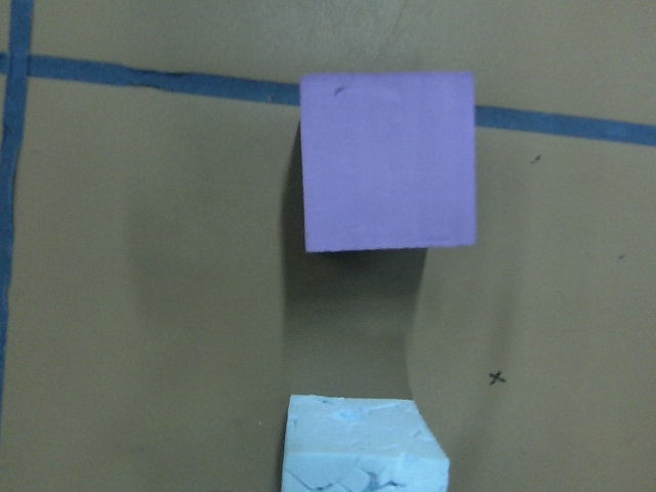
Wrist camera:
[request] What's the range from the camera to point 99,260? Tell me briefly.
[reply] About 214 mm from the camera.
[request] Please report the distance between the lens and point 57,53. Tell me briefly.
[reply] It's about 208 mm away.
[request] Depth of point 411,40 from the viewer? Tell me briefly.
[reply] Close to 220 mm.
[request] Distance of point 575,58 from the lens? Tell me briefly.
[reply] About 226 mm.
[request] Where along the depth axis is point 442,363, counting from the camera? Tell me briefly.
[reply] Maybe 227 mm.
